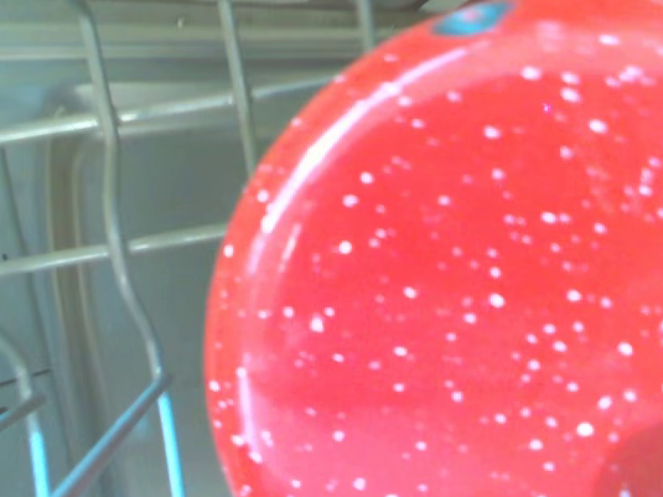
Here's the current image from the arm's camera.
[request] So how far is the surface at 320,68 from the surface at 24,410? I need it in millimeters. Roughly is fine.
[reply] About 267 millimeters
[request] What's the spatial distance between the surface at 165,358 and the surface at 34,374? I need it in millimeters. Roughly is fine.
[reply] About 59 millimeters
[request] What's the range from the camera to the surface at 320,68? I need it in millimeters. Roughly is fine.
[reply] About 400 millimeters
